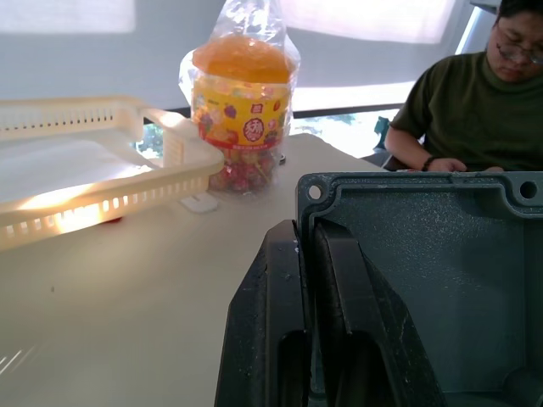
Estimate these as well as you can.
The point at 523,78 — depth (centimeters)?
Around 85.4 centimeters.
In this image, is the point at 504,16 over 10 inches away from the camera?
yes
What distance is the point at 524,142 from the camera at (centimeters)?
It's about 87.7 centimeters away.
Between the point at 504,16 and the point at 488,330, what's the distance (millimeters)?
1014 millimeters
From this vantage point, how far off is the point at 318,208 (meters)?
Its depth is about 0.094 meters.
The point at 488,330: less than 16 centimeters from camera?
yes
